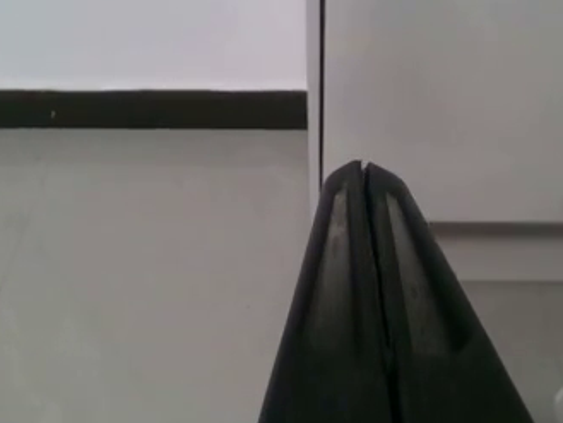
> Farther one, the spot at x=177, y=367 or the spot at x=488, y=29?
The spot at x=177, y=367
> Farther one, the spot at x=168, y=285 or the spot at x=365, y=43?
The spot at x=168, y=285
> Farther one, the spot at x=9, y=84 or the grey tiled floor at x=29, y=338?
The spot at x=9, y=84
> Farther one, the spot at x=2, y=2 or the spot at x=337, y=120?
The spot at x=2, y=2
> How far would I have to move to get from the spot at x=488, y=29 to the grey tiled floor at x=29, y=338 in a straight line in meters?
0.590 metres
